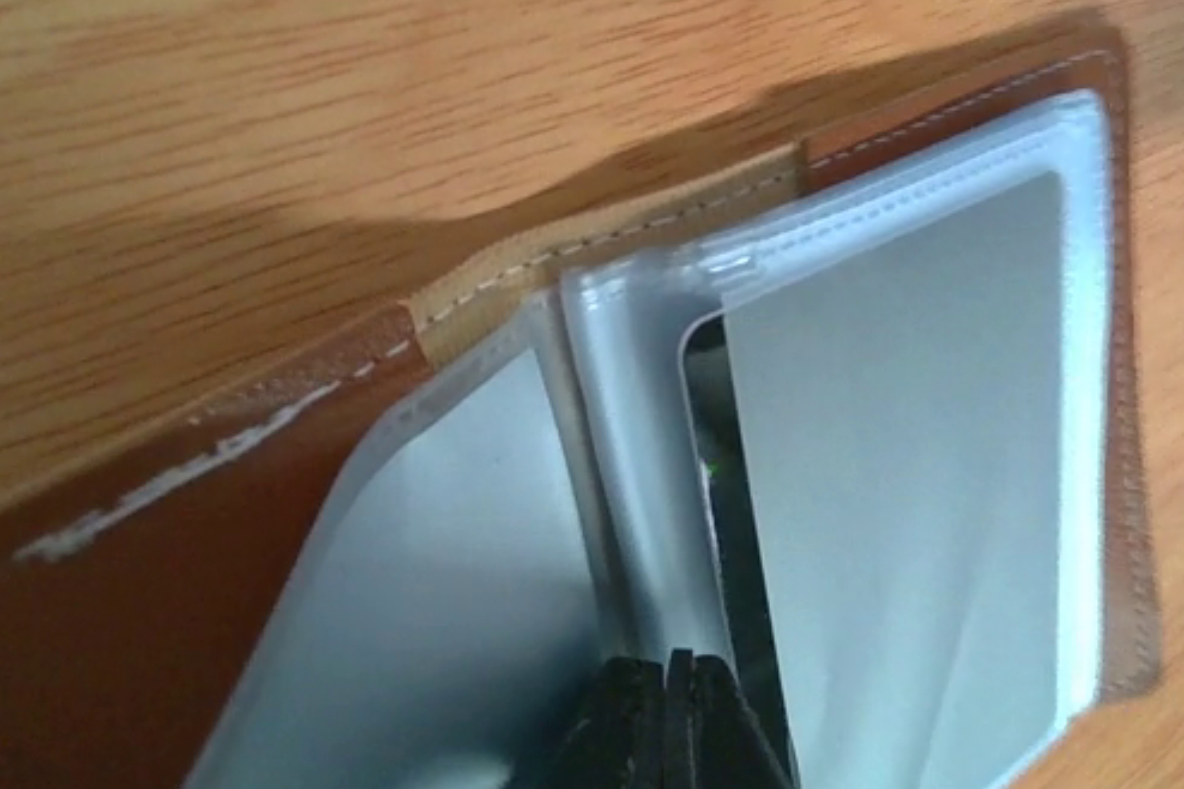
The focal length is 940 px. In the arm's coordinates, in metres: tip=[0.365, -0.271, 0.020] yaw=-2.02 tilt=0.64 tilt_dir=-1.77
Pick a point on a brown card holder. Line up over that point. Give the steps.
Brown card holder: pixel (80, 631)
Going straight down, the gripper lands at: (616, 665)
Offset right in the picture ~ -0.048 m
Offset up in the picture ~ 0.021 m
Picture right, in the arm's axes = (cos(yaw), sin(yaw)) = (cos(-2.02), sin(-2.02)) = (-0.434, -0.901)
Picture up, in the arm's axes = (-sin(yaw), cos(yaw)) = (0.901, -0.434)
Move = offset right * picture right + offset up * picture up = -0.048 * (-0.434, -0.901) + 0.021 * (0.901, -0.434) = (0.040, 0.034) m
Target = tip + move = (0.365, -0.271) + (0.040, 0.034) = (0.405, -0.237) m
Length of the move = sqrt(0.040**2 + 0.034**2) = 0.052 m
Lined up before moving (within 0.02 m)? 0.052 >= 0.02, so no
